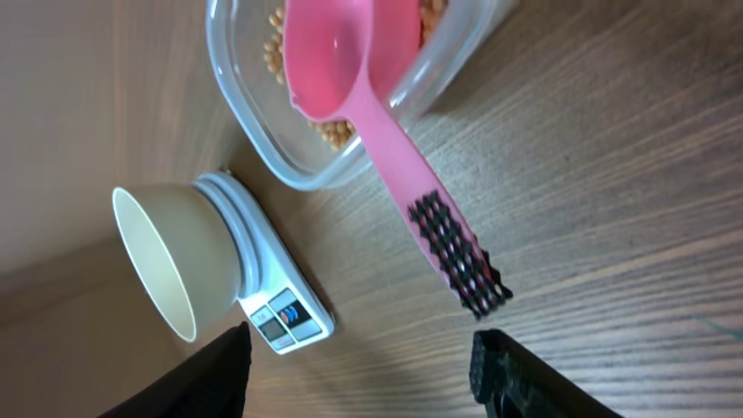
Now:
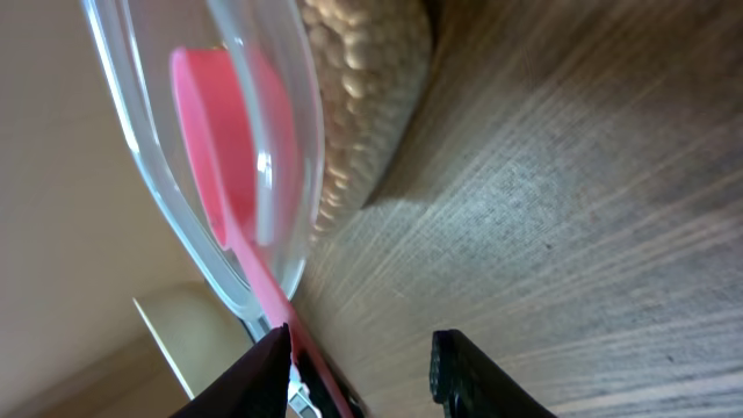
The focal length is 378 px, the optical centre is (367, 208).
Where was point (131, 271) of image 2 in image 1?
[71, 178]
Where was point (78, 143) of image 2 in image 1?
[48, 18]
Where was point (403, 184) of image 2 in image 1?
[454, 101]
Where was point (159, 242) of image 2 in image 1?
[109, 152]
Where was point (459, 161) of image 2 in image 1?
[511, 86]
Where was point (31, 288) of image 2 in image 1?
out of view
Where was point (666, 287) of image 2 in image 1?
[645, 189]
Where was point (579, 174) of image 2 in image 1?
[608, 103]
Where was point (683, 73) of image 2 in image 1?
[702, 37]
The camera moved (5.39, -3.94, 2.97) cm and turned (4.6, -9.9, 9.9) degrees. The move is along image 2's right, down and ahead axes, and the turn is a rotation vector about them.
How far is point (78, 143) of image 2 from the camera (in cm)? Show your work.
Same point in image 1: (48, 18)
Lens distortion: small
Without the rotation = (48, 18) rotated by (-4.6, 9.9, -9.9) degrees = (133, 118)
Shift in x = 133 − 78 = 55 px
Pixels from centre = 133 − 367 = -234 px
Depth = (focal length × move right − pixels from centre × move ahead) / shift = (378 × 5.39 − (-234) × 2.97) / 55 = (2037.42 − (-694.98)) / 55 = 2732.4 / 55 = 49.7 cm
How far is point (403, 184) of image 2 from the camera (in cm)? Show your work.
Same point in image 1: (454, 101)
Lens distortion: small
Without the rotation = (454, 101) rotated by (-4.6, 9.9, -9.9) degrees = (505, 109)
Shift in x = 505 − 403 = 102 px
Pixels from centre = 505 − 367 = 138 px
Depth = (focal length × move right − pixels from centre × move ahead) / shift = (378 × 5.39 − 138 × 2.97) / 102 = (2037.42 − 409.86) / 102 = 1627.56 / 102 = 16.0 cm
